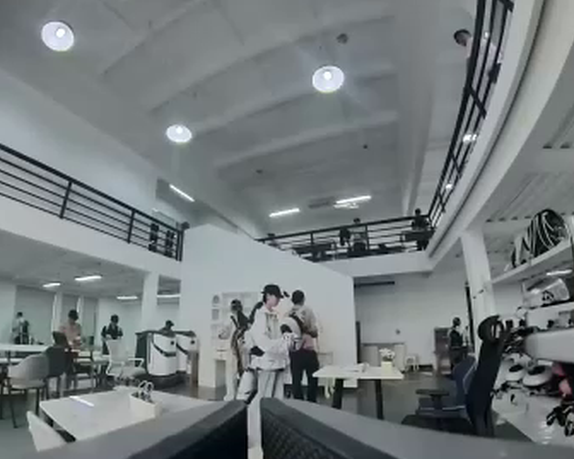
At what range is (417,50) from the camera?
13.238 feet

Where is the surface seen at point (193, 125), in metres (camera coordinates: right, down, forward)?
(-2.239, -2.660, 6.039)

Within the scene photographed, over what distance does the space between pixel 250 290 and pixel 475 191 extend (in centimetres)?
407.6

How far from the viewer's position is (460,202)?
328.7cm

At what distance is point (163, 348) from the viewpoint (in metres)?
3.903

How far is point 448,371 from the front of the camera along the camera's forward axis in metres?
5.286

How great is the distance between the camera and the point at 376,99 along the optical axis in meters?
5.575

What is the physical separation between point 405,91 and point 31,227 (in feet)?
23.883

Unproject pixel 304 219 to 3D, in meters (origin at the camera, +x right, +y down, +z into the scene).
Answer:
(0.692, -0.398, 9.975)

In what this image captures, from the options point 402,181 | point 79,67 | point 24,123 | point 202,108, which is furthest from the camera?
point 402,181

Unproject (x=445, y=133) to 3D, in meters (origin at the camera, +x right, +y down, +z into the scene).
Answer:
(3.952, -2.445, 6.029)

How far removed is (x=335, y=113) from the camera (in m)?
5.936

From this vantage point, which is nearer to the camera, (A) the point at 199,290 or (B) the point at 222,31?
(B) the point at 222,31

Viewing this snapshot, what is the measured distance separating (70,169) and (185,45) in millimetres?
3149

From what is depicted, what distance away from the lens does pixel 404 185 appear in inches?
297.48

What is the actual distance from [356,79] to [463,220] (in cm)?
355.6

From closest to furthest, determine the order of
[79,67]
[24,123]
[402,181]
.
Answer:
1. [24,123]
2. [79,67]
3. [402,181]

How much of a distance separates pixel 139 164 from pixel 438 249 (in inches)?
262.70

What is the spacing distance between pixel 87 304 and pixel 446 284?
29.676ft

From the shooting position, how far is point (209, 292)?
5189 millimetres

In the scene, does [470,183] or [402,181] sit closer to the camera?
[470,183]

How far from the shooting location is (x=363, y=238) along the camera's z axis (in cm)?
666.8
